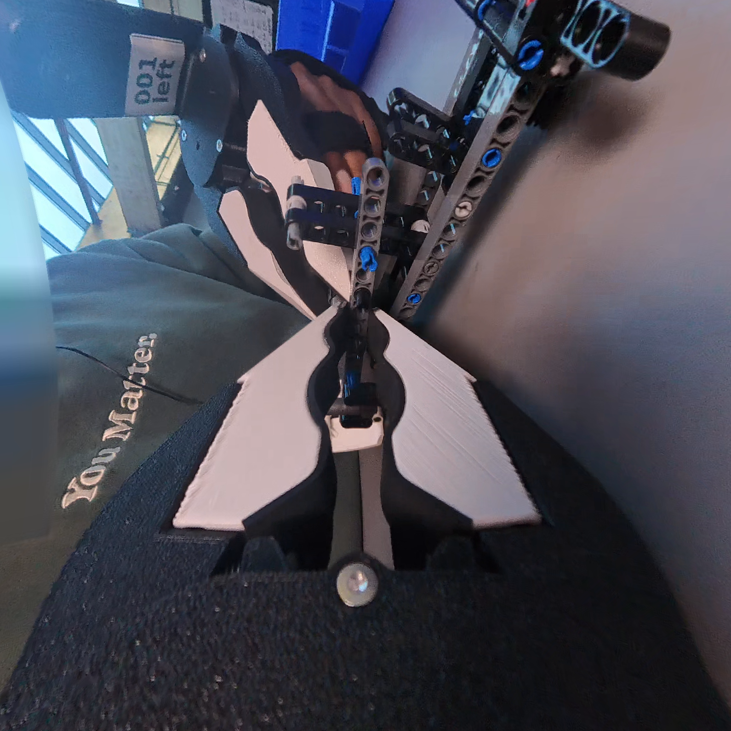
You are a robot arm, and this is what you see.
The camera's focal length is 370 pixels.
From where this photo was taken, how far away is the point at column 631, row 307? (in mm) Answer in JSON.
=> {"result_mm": 78}
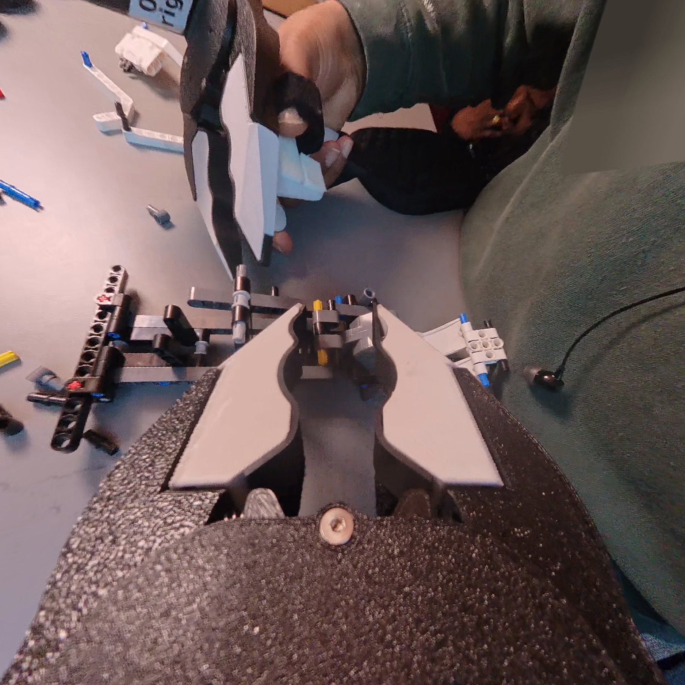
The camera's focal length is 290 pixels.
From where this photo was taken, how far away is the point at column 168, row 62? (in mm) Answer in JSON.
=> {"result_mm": 299}
